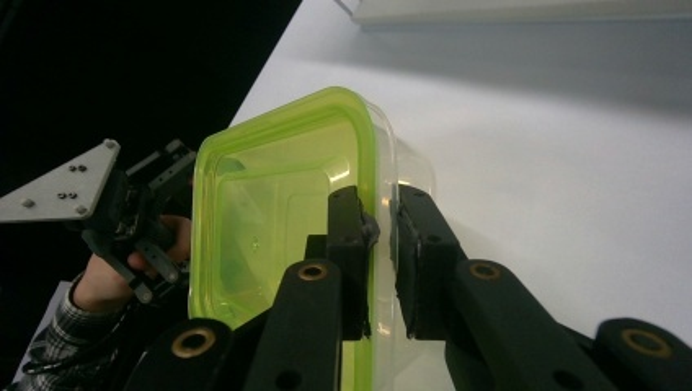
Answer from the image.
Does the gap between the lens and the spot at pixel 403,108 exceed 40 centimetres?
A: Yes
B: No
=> B
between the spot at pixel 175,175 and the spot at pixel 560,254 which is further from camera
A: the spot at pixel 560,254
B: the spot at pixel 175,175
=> B
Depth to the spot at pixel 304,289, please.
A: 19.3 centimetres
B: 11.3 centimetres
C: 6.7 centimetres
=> C
